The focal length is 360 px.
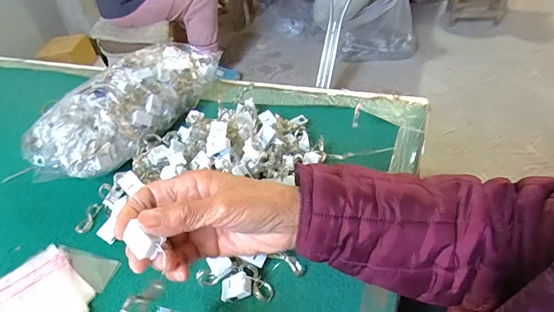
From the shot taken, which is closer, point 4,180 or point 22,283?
point 22,283

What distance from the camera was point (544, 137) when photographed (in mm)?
1275

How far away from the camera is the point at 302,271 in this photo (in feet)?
1.120

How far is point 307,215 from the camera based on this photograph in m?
0.268

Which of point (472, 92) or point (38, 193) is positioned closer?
point (38, 193)

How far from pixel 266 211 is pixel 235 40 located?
5.723 ft

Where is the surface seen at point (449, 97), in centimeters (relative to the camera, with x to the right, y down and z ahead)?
(72.4, -24.7, 151.5)

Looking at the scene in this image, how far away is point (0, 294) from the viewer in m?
0.350

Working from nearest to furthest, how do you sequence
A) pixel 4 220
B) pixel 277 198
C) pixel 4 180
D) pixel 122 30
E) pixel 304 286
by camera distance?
1. pixel 277 198
2. pixel 304 286
3. pixel 4 220
4. pixel 4 180
5. pixel 122 30

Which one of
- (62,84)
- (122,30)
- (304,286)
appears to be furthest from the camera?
(122,30)

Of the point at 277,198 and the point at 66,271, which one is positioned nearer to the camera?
the point at 277,198

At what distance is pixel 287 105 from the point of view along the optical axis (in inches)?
22.11

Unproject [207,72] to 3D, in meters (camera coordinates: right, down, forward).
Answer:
(-0.111, -0.134, 0.576)

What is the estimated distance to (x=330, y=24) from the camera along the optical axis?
1373 millimetres

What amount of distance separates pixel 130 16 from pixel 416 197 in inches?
56.90

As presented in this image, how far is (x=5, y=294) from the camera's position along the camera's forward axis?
1.145 feet

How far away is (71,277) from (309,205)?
26.2 centimetres

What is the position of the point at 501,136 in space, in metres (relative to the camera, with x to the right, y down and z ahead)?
(0.811, -0.069, 1.298)

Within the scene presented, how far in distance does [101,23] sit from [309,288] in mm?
1474

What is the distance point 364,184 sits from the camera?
29.1cm

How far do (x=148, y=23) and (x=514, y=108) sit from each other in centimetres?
151.1

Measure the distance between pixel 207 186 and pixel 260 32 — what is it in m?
1.808

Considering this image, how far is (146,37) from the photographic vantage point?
1.466 m
